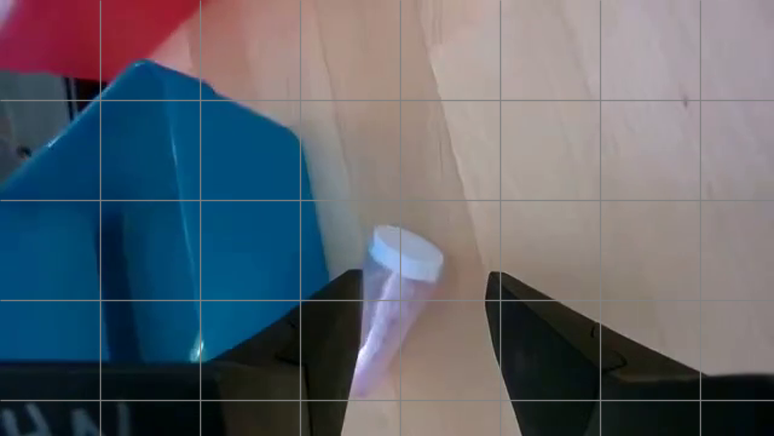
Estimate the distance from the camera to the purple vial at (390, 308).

132 mm

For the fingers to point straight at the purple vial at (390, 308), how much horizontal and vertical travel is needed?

left 10 mm, down 17 mm

